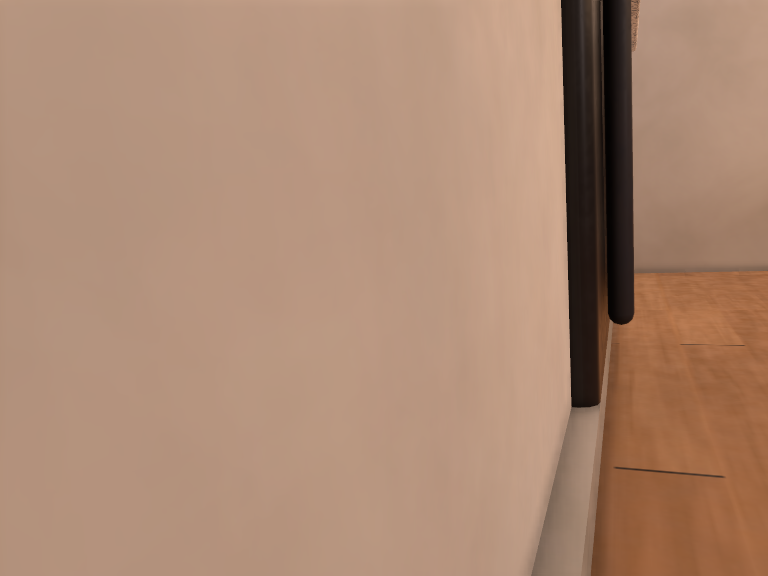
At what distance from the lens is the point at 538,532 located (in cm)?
58.4

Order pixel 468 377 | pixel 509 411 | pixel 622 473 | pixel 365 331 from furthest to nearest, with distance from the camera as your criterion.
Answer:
1. pixel 622 473
2. pixel 509 411
3. pixel 468 377
4. pixel 365 331

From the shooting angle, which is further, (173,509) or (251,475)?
(251,475)

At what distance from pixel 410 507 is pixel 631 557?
0.557 metres

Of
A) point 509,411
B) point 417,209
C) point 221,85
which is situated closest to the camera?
point 221,85

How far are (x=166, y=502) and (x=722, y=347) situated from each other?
1.626 metres

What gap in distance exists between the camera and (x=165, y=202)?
0.380ft

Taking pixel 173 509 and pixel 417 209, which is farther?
pixel 417 209

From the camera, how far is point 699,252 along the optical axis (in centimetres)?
268.5

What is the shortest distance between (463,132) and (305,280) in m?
0.193

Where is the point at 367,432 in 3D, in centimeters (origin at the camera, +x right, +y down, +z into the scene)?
(-0.5, 4.7, 20.4)

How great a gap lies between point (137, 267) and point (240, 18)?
0.212ft

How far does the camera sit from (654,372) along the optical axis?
4.404 feet

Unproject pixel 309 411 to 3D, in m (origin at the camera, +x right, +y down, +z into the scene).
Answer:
(-0.020, 0.033, 0.167)

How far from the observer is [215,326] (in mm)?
130

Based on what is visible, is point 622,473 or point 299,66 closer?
point 299,66

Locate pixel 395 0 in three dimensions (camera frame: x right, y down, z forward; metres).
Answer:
(0.004, -0.107, 0.234)

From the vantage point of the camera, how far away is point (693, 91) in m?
2.599

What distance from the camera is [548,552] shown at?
0.570 metres

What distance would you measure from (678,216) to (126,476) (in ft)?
9.561

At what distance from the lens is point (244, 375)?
0.457 feet

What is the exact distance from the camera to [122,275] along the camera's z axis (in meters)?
0.106

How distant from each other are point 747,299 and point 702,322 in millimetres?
404
